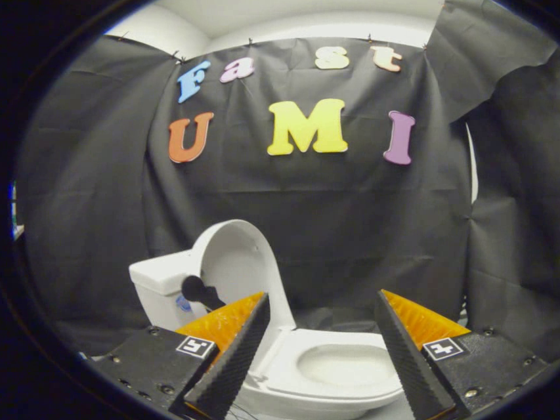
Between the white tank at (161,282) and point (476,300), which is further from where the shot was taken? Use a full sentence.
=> Checking point (476,300) against the white tank at (161,282), the farther from the camera turns out to be point (476,300).
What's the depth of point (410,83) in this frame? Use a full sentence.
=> The estimated depth of point (410,83) from the camera is 0.784 m.
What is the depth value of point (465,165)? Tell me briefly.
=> The distance from the camera to point (465,165) is 0.673 m.
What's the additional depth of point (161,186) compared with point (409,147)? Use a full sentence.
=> How much farther point (161,186) is than point (409,147) from the camera: 0.285 m.
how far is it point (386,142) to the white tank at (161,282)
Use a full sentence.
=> Going straight from point (386,142) to the white tank at (161,282) covers 1.035 m.
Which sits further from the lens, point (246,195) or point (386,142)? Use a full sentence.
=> Between point (386,142) and point (246,195), the object deeper in the scene is point (246,195).
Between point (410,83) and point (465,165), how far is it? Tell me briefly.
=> Point (465,165) and point (410,83) are 0.607 m apart.
